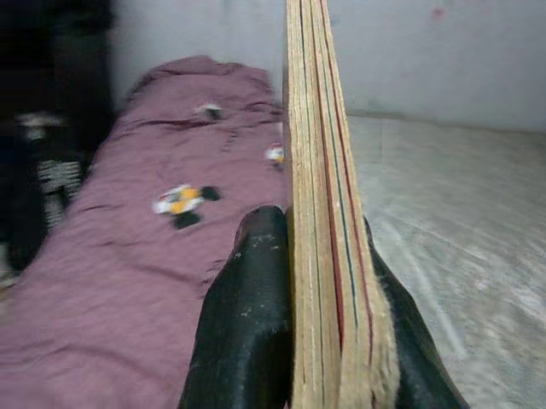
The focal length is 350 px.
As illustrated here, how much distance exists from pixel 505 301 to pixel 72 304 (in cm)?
70.6

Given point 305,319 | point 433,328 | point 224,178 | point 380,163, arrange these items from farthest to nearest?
point 380,163 > point 224,178 > point 433,328 > point 305,319

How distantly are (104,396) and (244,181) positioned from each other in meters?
0.50

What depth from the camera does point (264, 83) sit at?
1.21m

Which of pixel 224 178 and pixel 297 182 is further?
pixel 224 178

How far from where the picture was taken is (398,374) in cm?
6.2

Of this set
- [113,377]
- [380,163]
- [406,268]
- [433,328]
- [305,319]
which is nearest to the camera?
[305,319]

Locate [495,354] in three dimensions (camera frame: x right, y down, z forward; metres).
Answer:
(0.331, 0.227, 0.520)

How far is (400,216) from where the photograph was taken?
797mm

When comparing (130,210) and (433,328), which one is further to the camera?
(130,210)

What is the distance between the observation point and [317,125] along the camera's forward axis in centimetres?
9.1

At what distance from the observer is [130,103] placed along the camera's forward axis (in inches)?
40.70

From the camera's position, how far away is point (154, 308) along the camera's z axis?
1.610ft

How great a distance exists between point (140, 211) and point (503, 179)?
1.02 m

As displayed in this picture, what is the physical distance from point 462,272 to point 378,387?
701 mm

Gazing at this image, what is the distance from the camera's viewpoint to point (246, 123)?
3.374 feet

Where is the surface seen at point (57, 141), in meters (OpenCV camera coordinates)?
(-0.611, -0.178, 0.969)

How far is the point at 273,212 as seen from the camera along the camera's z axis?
92 mm

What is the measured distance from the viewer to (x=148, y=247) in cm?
59.4

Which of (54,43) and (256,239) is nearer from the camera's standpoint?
(256,239)

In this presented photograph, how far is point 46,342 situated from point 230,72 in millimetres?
985

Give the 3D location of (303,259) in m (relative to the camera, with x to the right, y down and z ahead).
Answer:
(0.005, 0.011, 0.068)

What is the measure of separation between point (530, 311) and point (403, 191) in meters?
0.38
